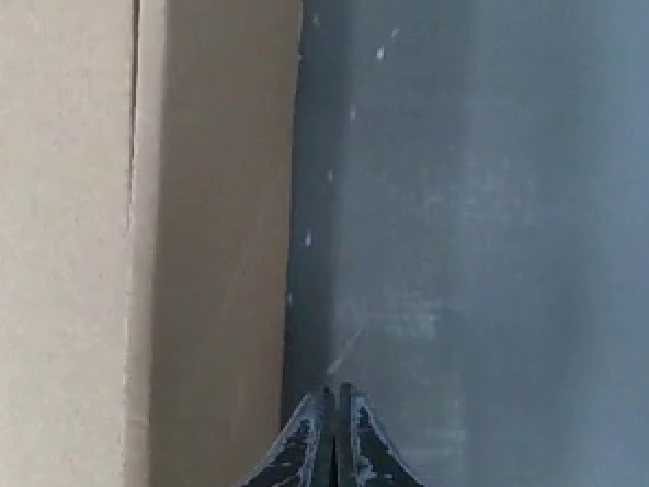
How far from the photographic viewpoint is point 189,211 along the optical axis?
0.187m

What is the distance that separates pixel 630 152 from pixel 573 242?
0.072 ft

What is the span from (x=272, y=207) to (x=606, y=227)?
2.93 inches

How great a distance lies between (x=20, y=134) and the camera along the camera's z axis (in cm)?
20.3

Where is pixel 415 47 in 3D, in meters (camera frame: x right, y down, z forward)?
(0.020, -0.043, 0.191)

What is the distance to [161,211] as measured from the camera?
0.184 m

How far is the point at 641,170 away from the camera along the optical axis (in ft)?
0.575

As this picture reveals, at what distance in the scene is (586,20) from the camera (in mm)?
177

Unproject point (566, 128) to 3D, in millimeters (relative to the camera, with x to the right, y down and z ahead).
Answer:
(51, -24, 181)

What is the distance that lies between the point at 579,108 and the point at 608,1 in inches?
0.87

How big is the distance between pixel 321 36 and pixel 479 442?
0.099 metres

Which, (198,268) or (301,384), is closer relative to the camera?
(198,268)

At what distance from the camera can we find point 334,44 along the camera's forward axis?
0.651 feet

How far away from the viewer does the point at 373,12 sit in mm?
194

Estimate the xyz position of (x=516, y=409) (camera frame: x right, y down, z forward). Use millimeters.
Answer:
(43, 37, 189)

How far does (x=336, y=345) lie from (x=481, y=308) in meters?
0.036

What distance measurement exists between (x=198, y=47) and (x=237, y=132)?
20 mm

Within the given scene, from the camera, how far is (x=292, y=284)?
0.207m

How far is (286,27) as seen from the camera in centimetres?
19.8
